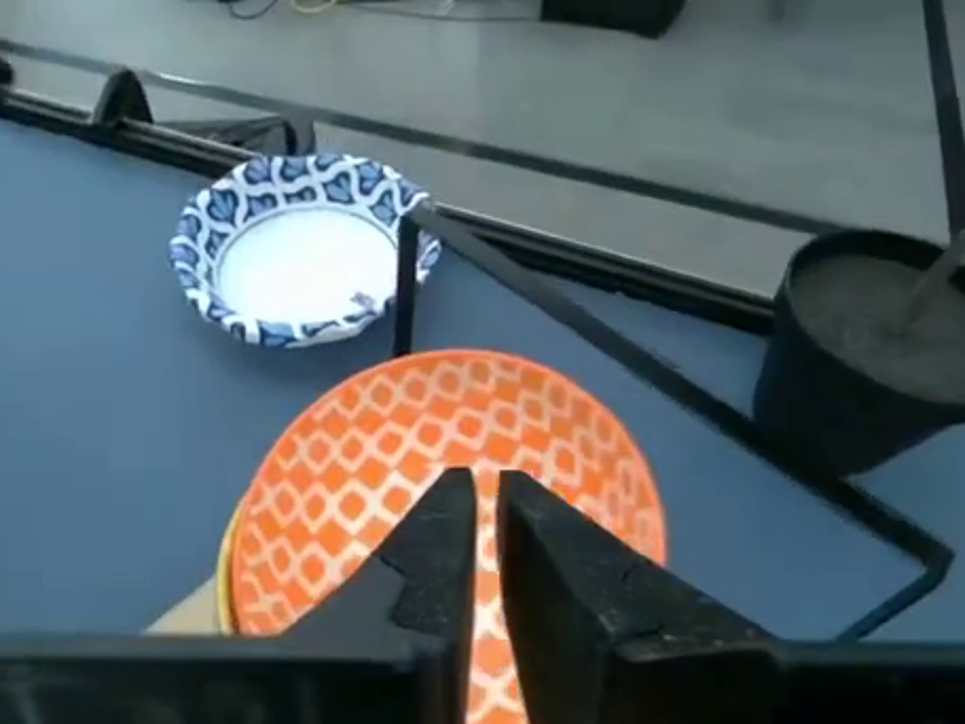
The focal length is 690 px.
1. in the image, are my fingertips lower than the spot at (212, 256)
Yes.
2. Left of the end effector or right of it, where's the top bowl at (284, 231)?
Left.
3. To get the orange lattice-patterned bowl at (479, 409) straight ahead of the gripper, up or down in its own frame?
Down.
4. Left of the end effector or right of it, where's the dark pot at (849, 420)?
Right.
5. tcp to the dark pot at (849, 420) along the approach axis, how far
22.7 centimetres.
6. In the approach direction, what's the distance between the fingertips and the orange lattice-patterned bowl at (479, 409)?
10.7 centimetres.
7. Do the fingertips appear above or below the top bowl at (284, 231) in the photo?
Below.
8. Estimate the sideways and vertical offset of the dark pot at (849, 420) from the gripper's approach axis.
Right: 20.7 centimetres, down: 8.7 centimetres.
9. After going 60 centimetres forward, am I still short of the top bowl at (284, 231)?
No.
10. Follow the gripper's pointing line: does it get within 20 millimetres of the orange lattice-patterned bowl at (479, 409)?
No.
